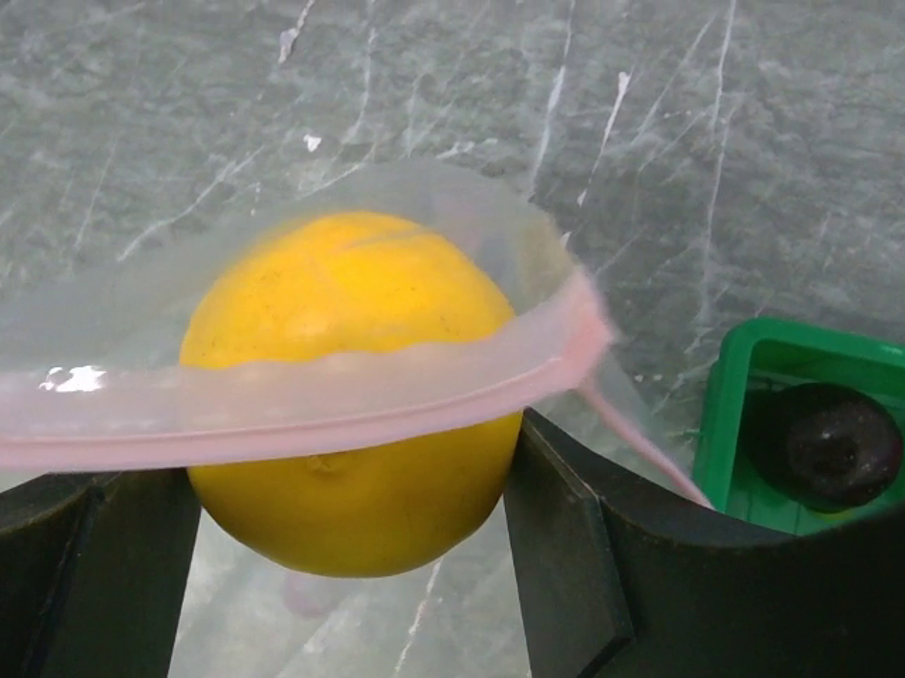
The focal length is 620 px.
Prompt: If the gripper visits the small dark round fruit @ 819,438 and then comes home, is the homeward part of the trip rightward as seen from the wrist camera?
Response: No.

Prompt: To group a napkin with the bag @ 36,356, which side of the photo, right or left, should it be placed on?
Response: Left.

